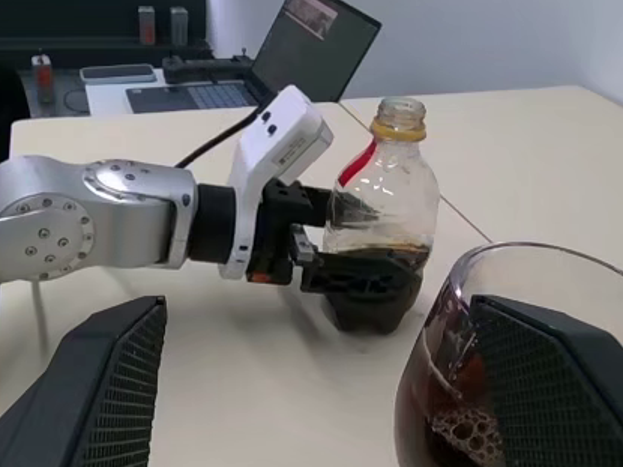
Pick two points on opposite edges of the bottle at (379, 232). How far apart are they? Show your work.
True size ≈ 15.5 cm
Opposite edges: (365, 329), (400, 97)
Size in pixels = √((400 - 365)² + (329 - 97)²) = 235 px
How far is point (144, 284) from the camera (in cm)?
43.5
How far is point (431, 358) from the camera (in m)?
0.172
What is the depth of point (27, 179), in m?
0.298
